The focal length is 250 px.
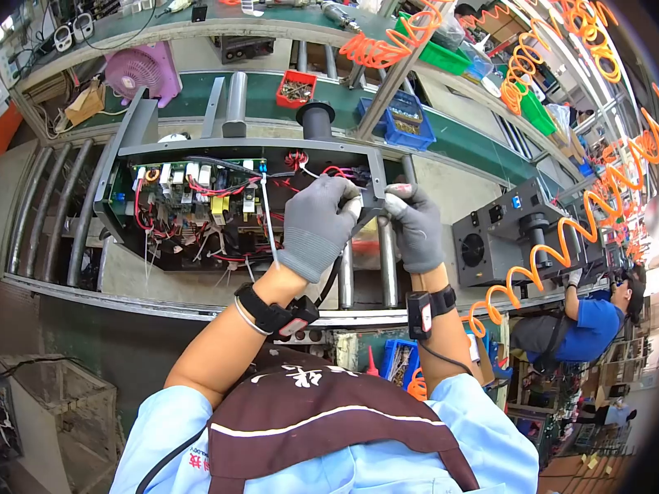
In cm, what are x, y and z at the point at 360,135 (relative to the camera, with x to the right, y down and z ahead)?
(11.9, -40.9, 86.4)

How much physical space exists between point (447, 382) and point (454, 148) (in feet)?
3.634

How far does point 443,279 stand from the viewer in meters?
0.345

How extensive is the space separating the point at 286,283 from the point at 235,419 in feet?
0.488

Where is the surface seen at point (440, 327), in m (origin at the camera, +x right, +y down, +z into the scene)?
(0.167, 0.118, 0.339)

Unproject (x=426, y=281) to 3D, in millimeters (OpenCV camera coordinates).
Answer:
(142, 49, 348)

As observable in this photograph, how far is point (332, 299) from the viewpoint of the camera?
0.684 m

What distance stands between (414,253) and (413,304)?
2.72 inches

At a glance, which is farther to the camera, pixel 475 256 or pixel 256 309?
pixel 475 256

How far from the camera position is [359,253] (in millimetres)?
888

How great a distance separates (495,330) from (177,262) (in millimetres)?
1146

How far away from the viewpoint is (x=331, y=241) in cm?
26.7

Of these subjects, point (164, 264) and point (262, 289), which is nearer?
point (262, 289)

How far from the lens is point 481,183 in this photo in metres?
1.080

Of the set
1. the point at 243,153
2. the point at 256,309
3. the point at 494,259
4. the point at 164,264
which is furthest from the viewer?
the point at 494,259

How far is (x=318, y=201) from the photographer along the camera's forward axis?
255 millimetres

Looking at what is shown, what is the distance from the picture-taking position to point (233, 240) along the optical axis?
52.7cm

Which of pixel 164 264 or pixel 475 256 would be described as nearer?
pixel 164 264

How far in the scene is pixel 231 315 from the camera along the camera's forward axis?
27.0 centimetres

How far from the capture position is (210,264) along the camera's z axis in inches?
22.97

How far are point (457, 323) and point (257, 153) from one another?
380 mm

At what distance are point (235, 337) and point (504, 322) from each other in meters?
1.043

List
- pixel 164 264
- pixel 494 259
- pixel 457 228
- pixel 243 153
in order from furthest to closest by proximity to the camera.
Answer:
pixel 457 228, pixel 494 259, pixel 164 264, pixel 243 153
